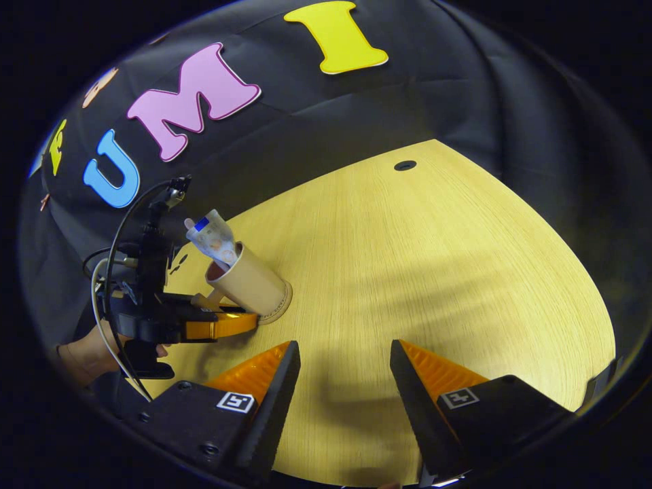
Depth comparison between the wooden table seen at <447, 272> and the coaster seen at <278, 314>: which is farther?
A: the coaster
B: the wooden table
Answer: A: the coaster
Depth comparison between the cup seen at <250, 284> and point <343, 389>: which is farther?
A: the cup seen at <250, 284>
B: point <343, 389>
Answer: A: the cup seen at <250, 284>
Depth comparison between point <354, 105> and point <348, 310>: which is farther?
A: point <348, 310>
B: point <354, 105>
Answer: B: point <354, 105>
Depth comparison between point <193, 290> and point <238, 223>: which is farther?
A: point <238, 223>
B: point <193, 290>
Answer: A: point <238, 223>
Depth comparison between point <330, 142> and point <220, 228>: which is farther?
A: point <330, 142>
B: point <220, 228>
Answer: A: point <330, 142>
Estimate the true distance between the coaster seen at <278, 314> and the cup seen at <250, 284>.
A: 7 cm
B: 13 cm
Answer: A: 7 cm
